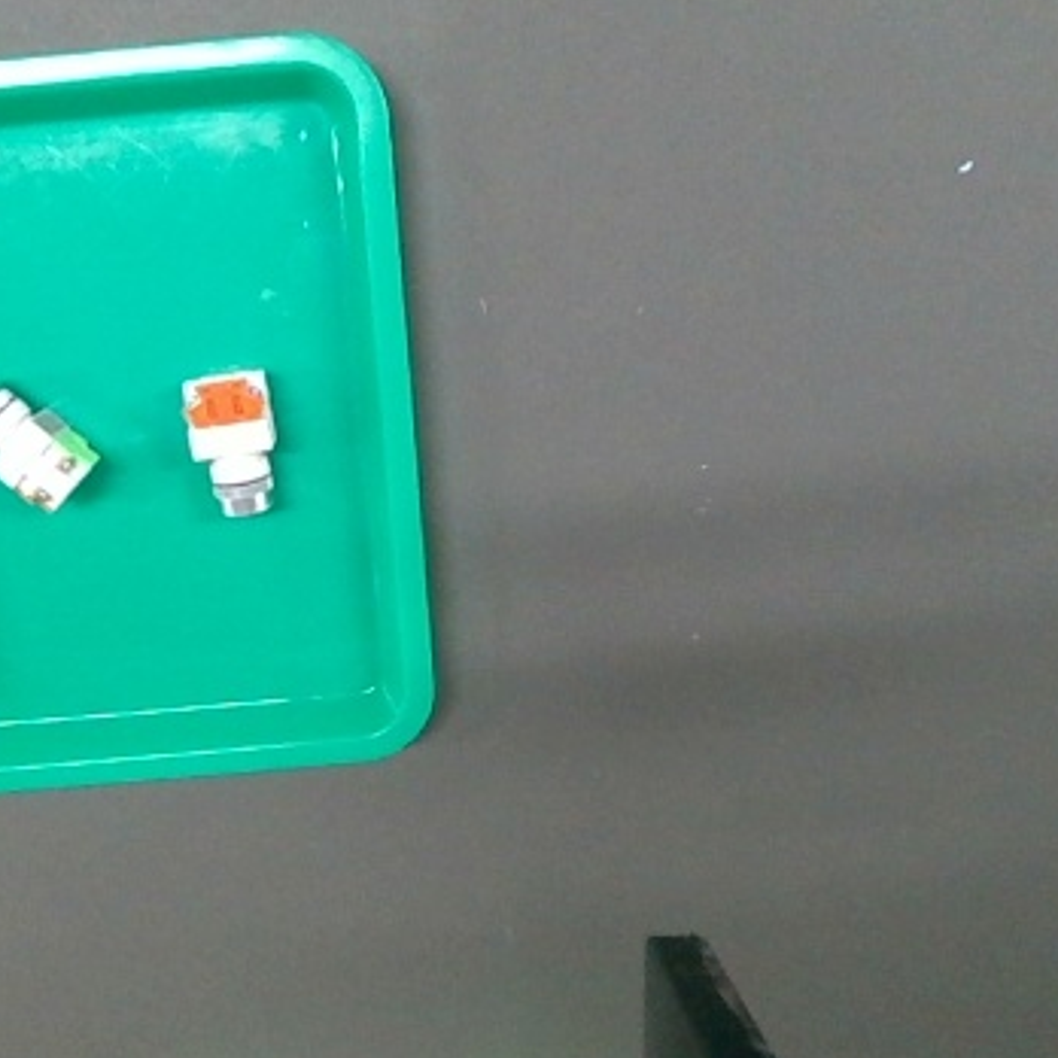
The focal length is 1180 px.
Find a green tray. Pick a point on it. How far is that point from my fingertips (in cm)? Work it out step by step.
Where the fingertips would meet: at (306, 1018), depth ≈ 16.4 cm
Green tray: at (83, 232), depth ≈ 53.3 cm
Forward = object depth - fingertip depth = 53.3 - 16.4 = 36.9 cm
Right of the fingertips ≈ -12.4 cm
Down from the fingertips ≈ -21.6 cm
Distance = √(forward² + right² + down²) = √(36.9² + (-12.4)² + (-21.6)²) = 44.5 cm
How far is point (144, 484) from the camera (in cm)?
56.7
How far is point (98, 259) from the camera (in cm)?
53.7
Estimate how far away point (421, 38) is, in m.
0.513
